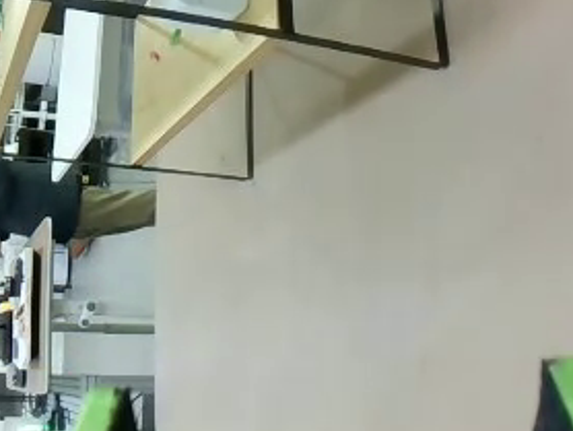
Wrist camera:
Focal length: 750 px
**Question:** At what distance from the camera does the spot at pixel x=184, y=308 appear (centimeters)? Number only.
**Answer:** 115.4

**Question:** Which of the spot at pixel x=275, y=269 and the spot at pixel x=448, y=341 is at the greater distance from the camera?
**Answer:** spot at pixel x=275, y=269

**Question:** Can you tell if the spot at pixel x=514, y=306 is more than 100 centimetres away from the camera?
**Answer:** nope

**Question:** Which one is deeper in the image, the spot at pixel x=316, y=242 or the spot at pixel x=225, y=71?
**Answer:** spot at pixel x=316, y=242

**Question:** Distance from the spot at pixel x=293, y=108 to the spot at pixel x=225, y=71 (centimeters)? Number only.
**Answer:** 24.0

